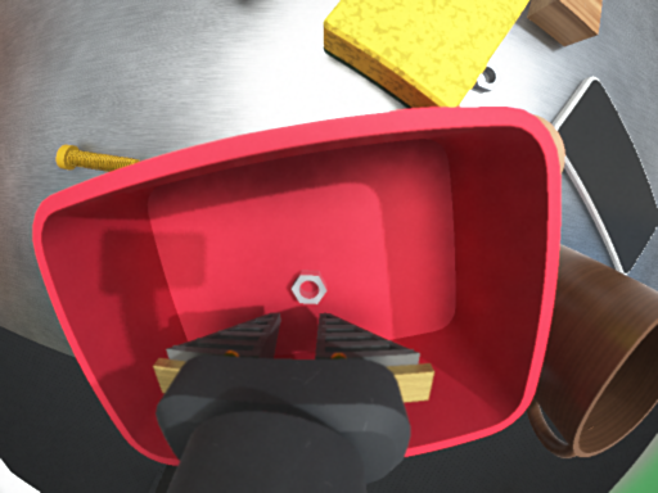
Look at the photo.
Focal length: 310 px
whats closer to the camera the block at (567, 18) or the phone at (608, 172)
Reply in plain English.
Looking at the block at (567, 18) and the phone at (608, 172), the camera sits closer to the block.
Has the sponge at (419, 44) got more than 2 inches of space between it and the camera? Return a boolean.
true
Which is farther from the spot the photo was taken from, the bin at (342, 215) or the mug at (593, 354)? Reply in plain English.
Of the bin at (342, 215) and the mug at (593, 354), the more distant from the viewpoint is the bin.
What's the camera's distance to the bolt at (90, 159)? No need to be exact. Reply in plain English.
The bolt at (90, 159) sits 5 inches from the camera.
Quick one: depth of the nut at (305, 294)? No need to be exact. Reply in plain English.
As far as I can tell, the nut at (305, 294) is 7 inches from the camera.
